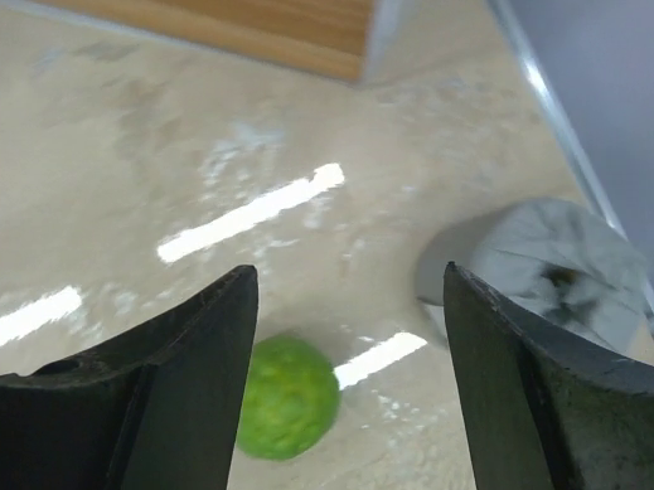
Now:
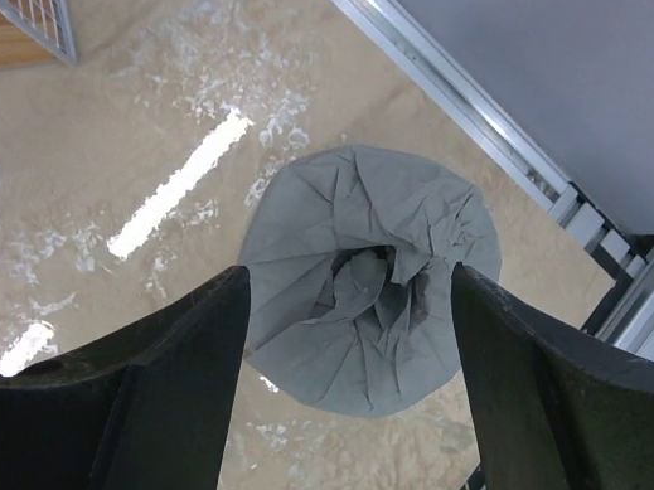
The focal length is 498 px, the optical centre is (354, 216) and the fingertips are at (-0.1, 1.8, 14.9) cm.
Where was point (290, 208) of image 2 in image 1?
[525, 224]
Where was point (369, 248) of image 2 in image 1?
[564, 270]
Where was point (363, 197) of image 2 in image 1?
[575, 234]
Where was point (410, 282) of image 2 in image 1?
[581, 306]
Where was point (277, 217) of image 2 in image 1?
[517, 227]
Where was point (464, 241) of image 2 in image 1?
[630, 288]
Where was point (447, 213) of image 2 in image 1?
[624, 265]
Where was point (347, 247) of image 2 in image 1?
[554, 263]
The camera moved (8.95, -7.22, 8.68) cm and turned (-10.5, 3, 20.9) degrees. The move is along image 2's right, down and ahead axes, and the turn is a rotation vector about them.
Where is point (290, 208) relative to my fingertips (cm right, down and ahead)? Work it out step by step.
Match in image 1: (525, 224)
Lens distortion: small
Without the rotation = (525, 224) rotated by (10.5, -3, -20.9) degrees = (476, 77)
Shift in x = 476 - 290 = 186 px
Pixels from centre = 476 - 354 = 122 px
Depth = (focal length × move right - pixels from centre × move ahead) / shift = (498 × 8.95 - 122 × 8.68) / 186 = (4457.1 - 1058.96) / 186 = 3398.14 / 186 = 18.3 cm
Right of the camera = (x - centre x) × depth / focal length = (290 - 354) × 18.3 / 498 = -2.4 cm
Down from the camera = (y - centre y) × depth / focal length = (208 - 216) × 18.3 / 498 = -0.3 cm
From the fingertips = (right, down, depth) - fingertips = (-2.4, -0.3, 18.3) - (-0.1, 1.8, 14.9) = (-2.3, -2.1, 3.4) cm
If I closed now, would that point be between the fingertips? no
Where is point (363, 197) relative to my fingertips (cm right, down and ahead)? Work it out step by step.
Match in image 1: (575, 234)
Lens distortion: small
Without the rotation = (575, 234) rotated by (10.5, -3, -20.9) degrees = (525, 69)
Shift in x = 525 - 363 = 162 px
Pixels from centre = 525 - 354 = 171 px
Depth = (focal length × move right - pixels from centre × move ahead) / shift = (498 × 8.95 - 171 × 8.68) / 162 = (4457.1 - 1484.28) / 162 = 2972.82 / 162 = 18.4 cm
Right of the camera = (x - centre x) × depth / focal length = (363 - 354) × 18.4 / 498 = 0.3 cm
Down from the camera = (y - centre y) × depth / focal length = (197 - 216) × 18.4 / 498 = -0.7 cm
From the fingertips = (right, down, depth) - fingertips = (0.3, -0.7, 18.4) - (-0.1, 1.8, 14.9) = (0.4, -2.5, 3.5) cm
If I closed now, would that point be between the fingertips? no
